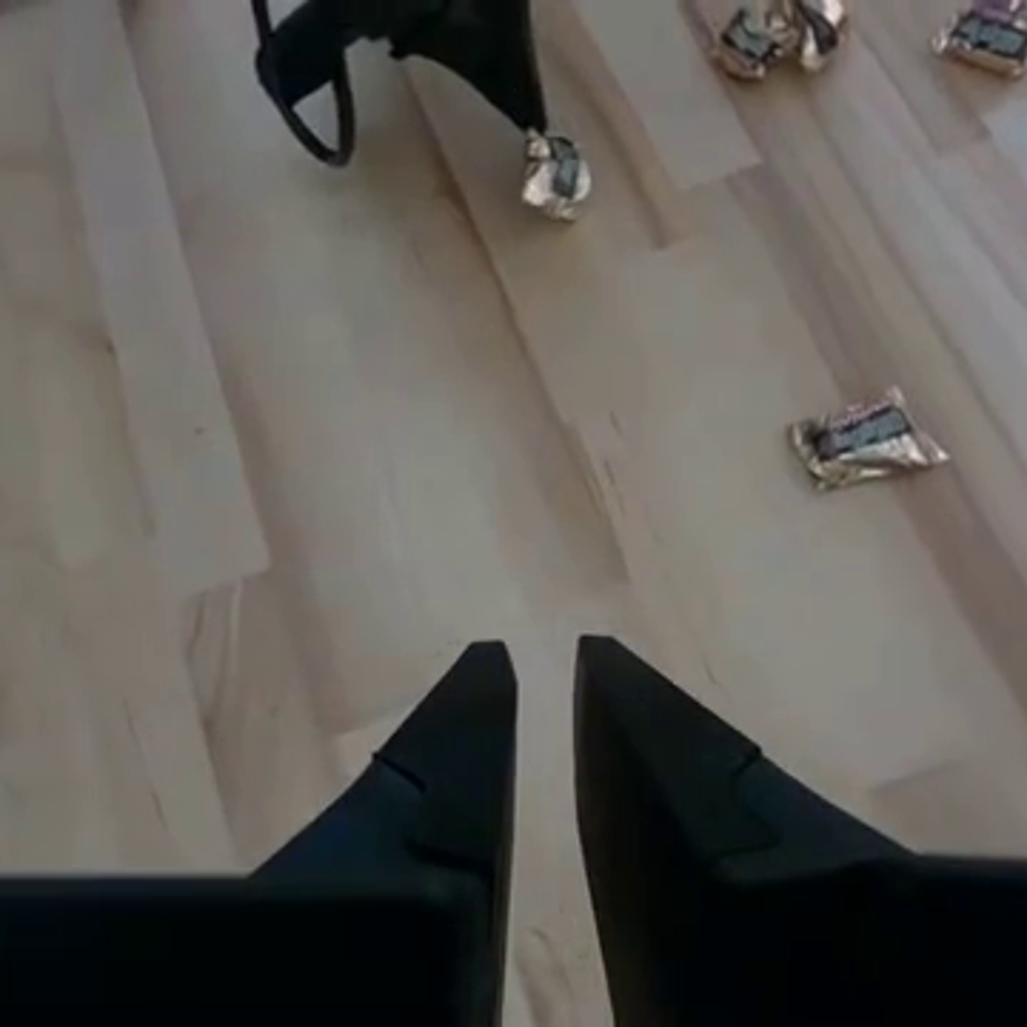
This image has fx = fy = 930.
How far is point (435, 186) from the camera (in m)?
0.45
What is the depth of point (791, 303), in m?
0.40
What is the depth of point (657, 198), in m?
0.43
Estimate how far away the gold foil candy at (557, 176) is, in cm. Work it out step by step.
Physical size ≈ 3.7 cm
Opposite edges: (555, 217), (560, 138)
Size in pixels = √((560 - 555)² + (217 - 138)²) = 79 px
Distance from the camera = focal length × physical size / size in pixels = 930 × 3.7 / 79 = 43.6 cm
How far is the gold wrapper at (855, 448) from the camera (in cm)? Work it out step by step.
Physical size ≈ 4.7 cm
Opposite edges: (805, 467), (917, 426)
Size in pixels = √((917 - 805)² + (467 - 426)²) = 119 px
Distance from the camera = focal length × physical size / size in pixels = 930 × 4.7 / 119 = 36.7 cm
